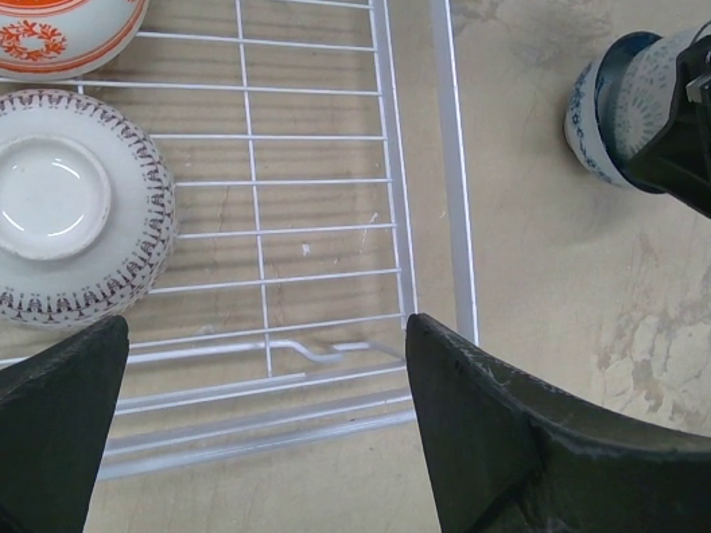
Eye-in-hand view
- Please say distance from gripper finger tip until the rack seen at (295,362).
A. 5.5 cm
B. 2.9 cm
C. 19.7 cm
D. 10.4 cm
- C
